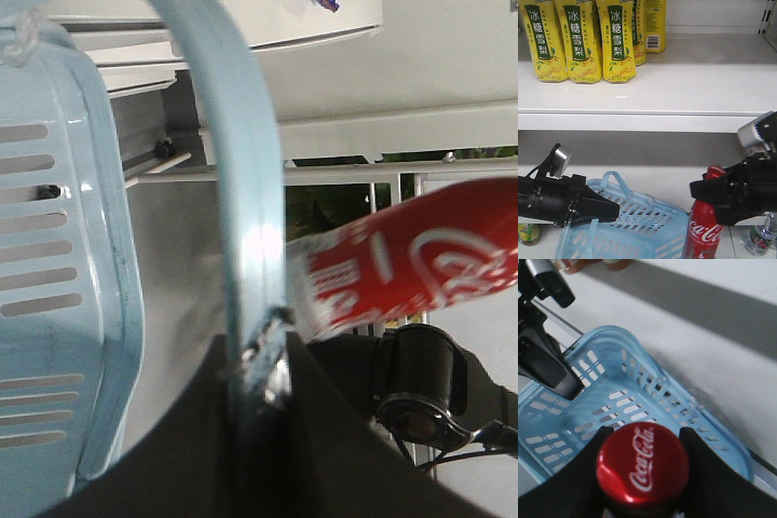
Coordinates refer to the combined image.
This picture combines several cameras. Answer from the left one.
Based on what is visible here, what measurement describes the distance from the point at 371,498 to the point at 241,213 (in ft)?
0.154

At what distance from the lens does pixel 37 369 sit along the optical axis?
0.288m

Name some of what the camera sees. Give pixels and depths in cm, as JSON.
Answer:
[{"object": "coke", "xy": [441, 260], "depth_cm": 24.8}]

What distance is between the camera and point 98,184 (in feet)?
0.912

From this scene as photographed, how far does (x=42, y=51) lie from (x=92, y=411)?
0.588 feet

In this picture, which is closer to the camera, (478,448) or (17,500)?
(17,500)

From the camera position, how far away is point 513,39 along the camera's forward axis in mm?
998

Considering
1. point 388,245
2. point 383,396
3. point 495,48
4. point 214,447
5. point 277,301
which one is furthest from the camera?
point 495,48

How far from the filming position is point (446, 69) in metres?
1.048

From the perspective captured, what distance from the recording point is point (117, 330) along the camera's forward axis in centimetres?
29.4

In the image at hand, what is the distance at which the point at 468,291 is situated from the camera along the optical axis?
25.0 cm

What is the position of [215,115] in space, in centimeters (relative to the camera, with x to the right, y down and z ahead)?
(-0.7, -2.4, 8.7)

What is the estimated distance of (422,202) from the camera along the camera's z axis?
260 mm

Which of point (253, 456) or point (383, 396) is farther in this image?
point (383, 396)

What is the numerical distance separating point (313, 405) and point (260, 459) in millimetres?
12

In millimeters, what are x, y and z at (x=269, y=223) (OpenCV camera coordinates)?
(2, -6, 92)

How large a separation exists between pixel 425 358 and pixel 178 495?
44.2 centimetres

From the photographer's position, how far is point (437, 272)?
0.824 ft
